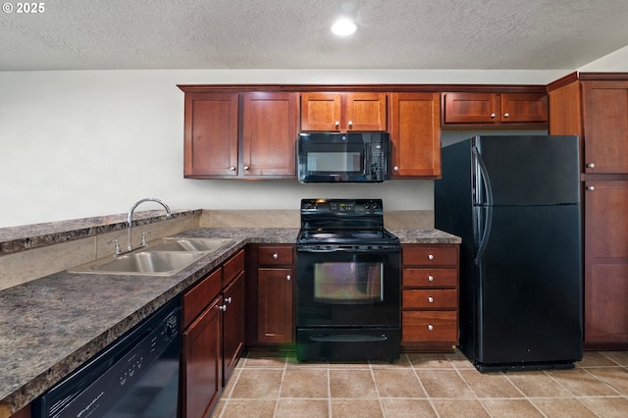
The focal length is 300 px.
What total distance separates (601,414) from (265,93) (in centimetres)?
309

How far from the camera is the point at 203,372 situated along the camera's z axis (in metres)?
1.49

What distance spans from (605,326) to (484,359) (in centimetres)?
107

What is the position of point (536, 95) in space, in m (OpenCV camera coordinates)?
(1.91, -0.97, 2.62)

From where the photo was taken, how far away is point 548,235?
2.14 metres

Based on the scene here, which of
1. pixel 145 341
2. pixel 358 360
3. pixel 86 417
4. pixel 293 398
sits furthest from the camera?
pixel 358 360

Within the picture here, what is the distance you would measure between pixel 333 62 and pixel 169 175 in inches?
75.2

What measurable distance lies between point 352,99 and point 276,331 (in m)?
1.98

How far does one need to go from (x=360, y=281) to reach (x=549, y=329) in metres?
1.35

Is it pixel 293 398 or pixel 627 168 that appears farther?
pixel 627 168

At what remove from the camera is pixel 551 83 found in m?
2.56

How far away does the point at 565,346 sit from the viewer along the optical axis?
2.14m

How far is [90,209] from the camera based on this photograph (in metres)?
3.02

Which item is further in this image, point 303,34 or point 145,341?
point 303,34

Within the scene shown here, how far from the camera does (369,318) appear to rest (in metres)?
2.26

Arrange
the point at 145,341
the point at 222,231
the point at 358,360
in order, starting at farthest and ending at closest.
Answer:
the point at 222,231
the point at 358,360
the point at 145,341

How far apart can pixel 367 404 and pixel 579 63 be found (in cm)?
346

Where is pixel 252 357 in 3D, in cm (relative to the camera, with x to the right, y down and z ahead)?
(-47, 114, 234)

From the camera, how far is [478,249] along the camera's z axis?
2.14 m

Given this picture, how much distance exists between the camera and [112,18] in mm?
2143

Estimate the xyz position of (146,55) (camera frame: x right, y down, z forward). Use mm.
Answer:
(-1485, -1363, 2705)

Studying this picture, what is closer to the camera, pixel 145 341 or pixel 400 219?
pixel 145 341

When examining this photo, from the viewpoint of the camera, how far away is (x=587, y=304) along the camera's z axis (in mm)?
2318
